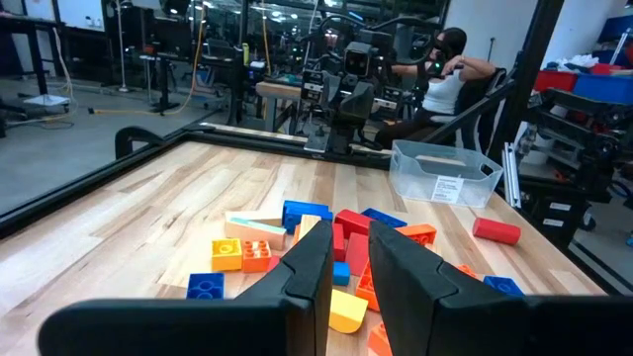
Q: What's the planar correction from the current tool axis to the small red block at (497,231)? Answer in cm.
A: It's 22.1 centimeters to the right and 14.9 centimeters down.
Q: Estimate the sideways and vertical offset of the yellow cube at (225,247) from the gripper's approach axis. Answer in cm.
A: The alignment correction needed for the yellow cube at (225,247) in the gripper frame is 10.5 centimeters to the left and 11.6 centimeters down.
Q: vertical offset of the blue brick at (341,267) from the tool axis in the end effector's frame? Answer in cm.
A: The gripper's vertical error to the blue brick at (341,267), expressed in its own frame, is 13.5 centimeters down.
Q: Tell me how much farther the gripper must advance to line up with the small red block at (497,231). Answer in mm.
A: 271 millimeters forward.
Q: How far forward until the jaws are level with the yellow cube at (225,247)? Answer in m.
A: The yellow cube at (225,247) is 0.180 meters ahead.
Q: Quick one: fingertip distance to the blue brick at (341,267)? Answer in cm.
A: Approximately 22.0 centimeters.
